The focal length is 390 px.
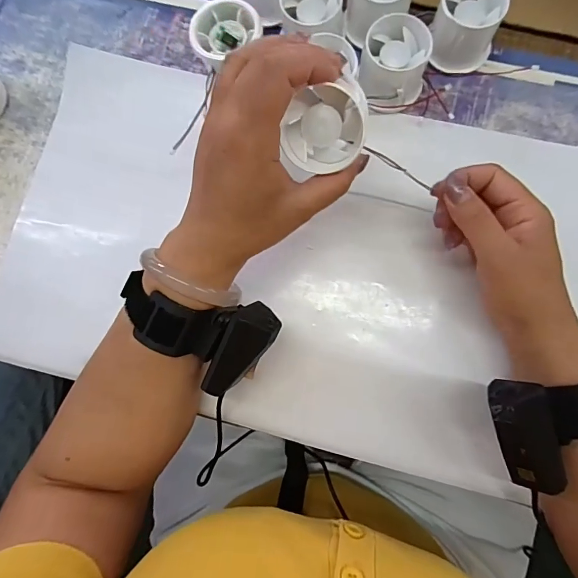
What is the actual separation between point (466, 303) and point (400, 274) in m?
0.06

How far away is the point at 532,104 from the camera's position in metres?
0.32

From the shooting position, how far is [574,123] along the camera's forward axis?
315mm

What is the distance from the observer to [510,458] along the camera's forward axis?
0.24 metres

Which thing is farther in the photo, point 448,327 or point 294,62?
point 448,327

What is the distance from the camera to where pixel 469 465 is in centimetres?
29.8

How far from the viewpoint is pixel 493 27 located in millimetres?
300

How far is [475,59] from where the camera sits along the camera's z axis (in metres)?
0.32

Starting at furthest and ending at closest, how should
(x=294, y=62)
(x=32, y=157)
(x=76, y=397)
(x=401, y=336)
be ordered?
(x=32, y=157), (x=401, y=336), (x=76, y=397), (x=294, y=62)

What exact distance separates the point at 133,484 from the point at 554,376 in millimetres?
298

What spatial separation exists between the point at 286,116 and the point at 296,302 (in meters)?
0.15

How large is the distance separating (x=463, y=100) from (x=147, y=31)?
30.3cm

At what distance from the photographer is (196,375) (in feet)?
0.93

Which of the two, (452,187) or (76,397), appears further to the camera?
(76,397)

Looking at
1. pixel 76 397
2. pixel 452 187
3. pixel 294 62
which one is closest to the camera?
pixel 294 62

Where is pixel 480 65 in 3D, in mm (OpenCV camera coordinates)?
(170, -198, 327)

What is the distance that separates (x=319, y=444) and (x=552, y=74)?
375 mm

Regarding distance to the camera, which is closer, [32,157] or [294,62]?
[294,62]

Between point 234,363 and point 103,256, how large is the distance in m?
0.20

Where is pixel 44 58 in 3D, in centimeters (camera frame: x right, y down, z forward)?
(-23.4, -22.2, 37.5)

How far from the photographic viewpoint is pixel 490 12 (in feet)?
0.97

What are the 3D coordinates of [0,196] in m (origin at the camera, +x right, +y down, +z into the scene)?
(-0.263, -0.085, 0.363)

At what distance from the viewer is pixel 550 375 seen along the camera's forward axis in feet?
0.79
